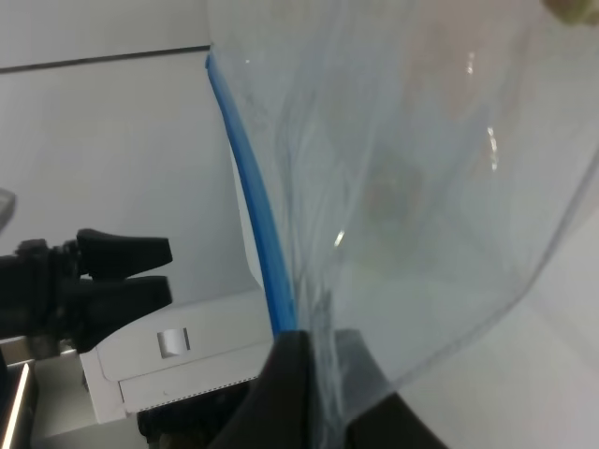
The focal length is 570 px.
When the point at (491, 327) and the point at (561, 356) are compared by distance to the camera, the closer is the point at (561, 356).
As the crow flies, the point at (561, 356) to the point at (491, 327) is 39 mm.
